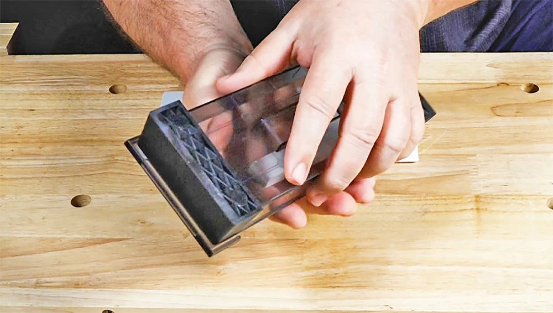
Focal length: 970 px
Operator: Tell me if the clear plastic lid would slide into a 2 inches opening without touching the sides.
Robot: no
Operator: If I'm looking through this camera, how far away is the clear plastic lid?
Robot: It's about 25.8 inches away.
